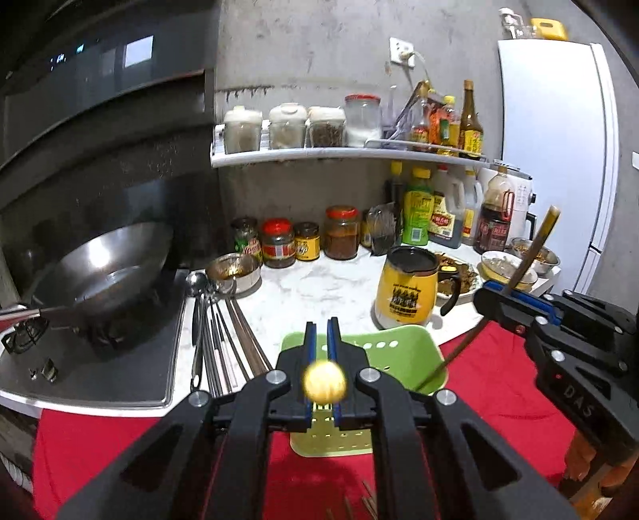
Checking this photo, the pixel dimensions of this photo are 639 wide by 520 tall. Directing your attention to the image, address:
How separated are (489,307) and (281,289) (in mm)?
463

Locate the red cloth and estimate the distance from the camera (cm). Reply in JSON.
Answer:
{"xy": [499, 380], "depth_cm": 28.4}

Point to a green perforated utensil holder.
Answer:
(372,352)

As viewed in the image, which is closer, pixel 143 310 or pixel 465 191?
pixel 143 310

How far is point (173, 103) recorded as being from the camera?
1.259ft

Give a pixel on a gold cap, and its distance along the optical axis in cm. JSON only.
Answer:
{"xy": [324, 380], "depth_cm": 7.7}

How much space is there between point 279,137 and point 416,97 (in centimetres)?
36.5

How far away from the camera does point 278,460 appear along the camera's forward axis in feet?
0.716

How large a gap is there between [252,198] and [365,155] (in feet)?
0.970

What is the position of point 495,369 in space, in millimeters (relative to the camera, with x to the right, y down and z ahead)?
(293, 165, 306)

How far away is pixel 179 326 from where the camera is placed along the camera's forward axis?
0.417 m

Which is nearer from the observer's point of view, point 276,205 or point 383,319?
point 383,319

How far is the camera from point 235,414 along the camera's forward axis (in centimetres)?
6.1

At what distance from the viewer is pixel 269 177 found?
1.912ft

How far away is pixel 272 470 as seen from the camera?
0.207 metres

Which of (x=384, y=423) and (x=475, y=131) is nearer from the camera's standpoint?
(x=384, y=423)

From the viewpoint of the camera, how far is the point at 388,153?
0.507 meters

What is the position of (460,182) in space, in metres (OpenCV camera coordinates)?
(0.447, -0.274, 0.652)

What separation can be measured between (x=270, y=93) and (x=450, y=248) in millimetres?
700

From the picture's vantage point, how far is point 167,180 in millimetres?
485

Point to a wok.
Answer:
(100, 268)
